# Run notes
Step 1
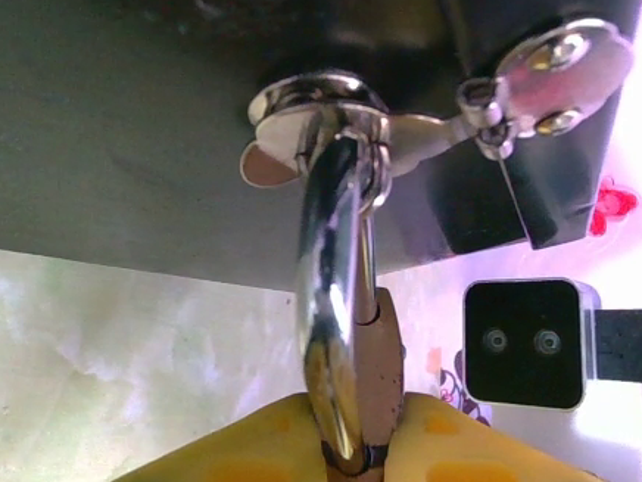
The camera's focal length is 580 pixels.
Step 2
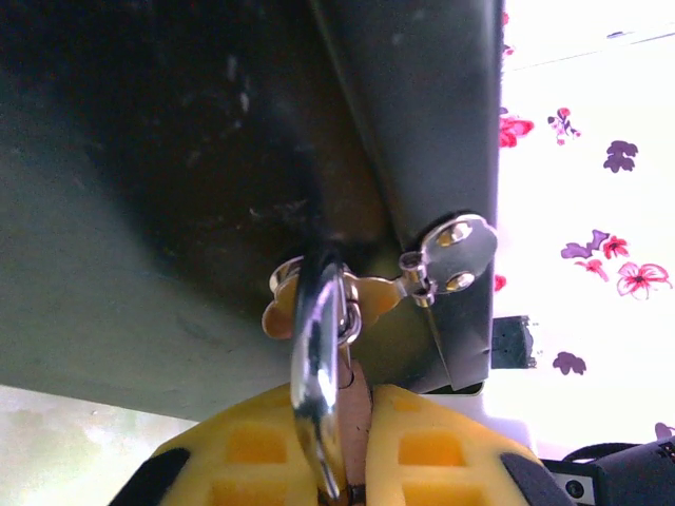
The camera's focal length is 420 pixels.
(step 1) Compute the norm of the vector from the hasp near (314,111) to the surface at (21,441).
10.9 centimeters

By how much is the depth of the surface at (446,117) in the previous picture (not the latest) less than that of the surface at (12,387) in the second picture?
3.6 centimeters

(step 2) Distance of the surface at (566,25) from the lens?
64.9 centimeters

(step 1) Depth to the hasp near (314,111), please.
6.8 centimeters

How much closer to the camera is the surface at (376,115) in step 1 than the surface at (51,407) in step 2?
5.5 centimeters

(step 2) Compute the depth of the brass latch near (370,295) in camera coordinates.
8.5 centimeters

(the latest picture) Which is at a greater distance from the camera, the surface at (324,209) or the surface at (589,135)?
The surface at (589,135)

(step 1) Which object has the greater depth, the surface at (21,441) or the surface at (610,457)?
The surface at (610,457)

